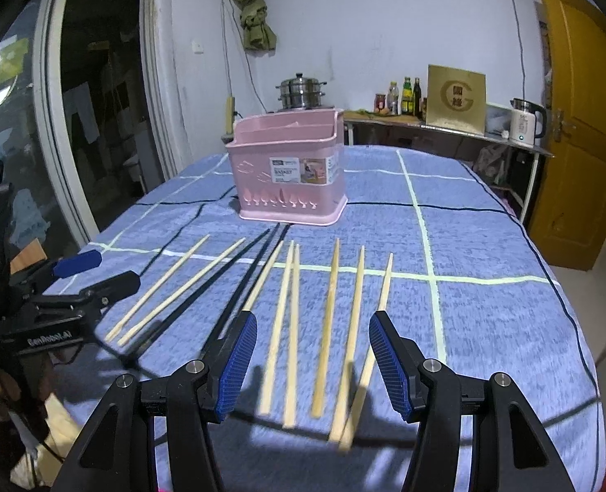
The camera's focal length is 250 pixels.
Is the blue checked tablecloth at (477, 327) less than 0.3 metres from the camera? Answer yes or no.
yes

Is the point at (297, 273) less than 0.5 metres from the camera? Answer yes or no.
yes

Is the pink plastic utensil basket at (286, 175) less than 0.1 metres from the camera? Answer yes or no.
no

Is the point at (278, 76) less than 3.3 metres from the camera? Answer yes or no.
yes

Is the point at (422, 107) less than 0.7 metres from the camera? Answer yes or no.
no

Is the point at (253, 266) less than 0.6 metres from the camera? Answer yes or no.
yes

